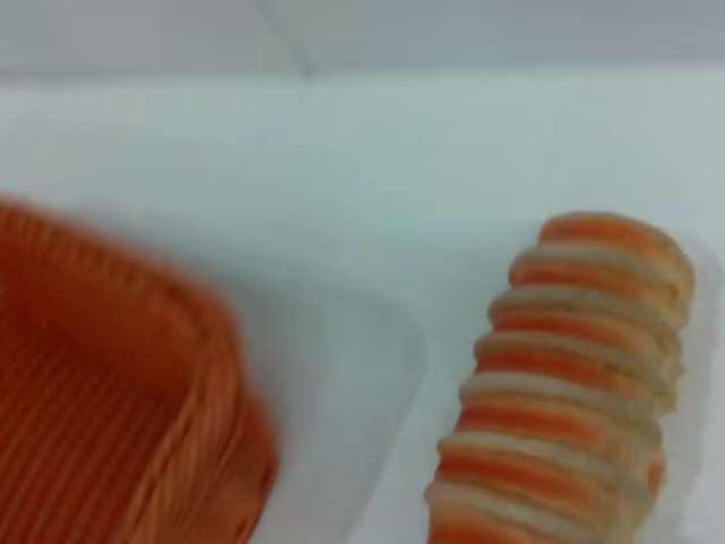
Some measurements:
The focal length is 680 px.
Which object, pixel (363, 466) or pixel (232, 65), has more distance to the camera? The more distant is pixel (232, 65).
Pixel (380, 47) and pixel (5, 158): distance? I get 29.5 centimetres.
the camera and pixel (477, 257) more than 20 centimetres apart? Reply YES or NO. YES.
pixel (354, 427) further than 55 centimetres from cam
Reply YES or NO. NO.
camera distance: pixel (380, 47) less than pixel (5, 158)? Reply YES or NO. YES.
what is distance of pixel (389, 28) to the camera The camera is 35.2 centimetres from pixel (389, 28).
Length of the straight line joining pixel (389, 28) and pixel (363, 466)? 21.6 centimetres
Pixel (354, 427) is how far from pixel (232, 65)? It's about 23.7 centimetres.
